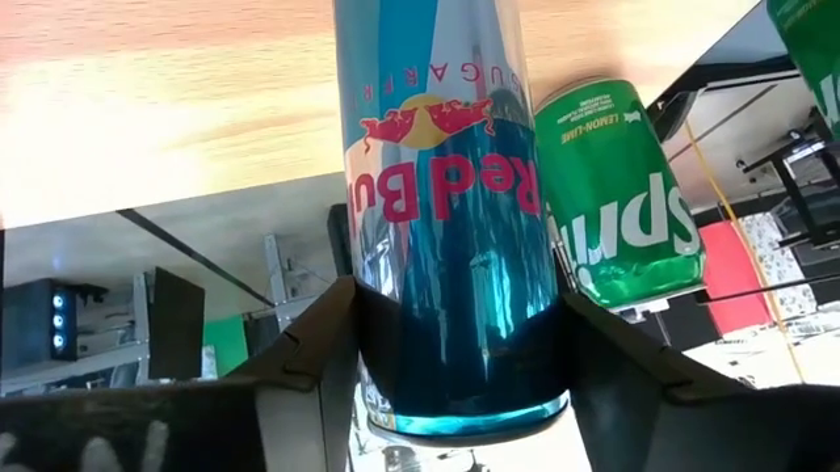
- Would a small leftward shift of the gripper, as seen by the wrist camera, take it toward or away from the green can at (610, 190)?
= away from
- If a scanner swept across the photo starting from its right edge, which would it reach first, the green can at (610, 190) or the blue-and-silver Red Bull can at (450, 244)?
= the green can
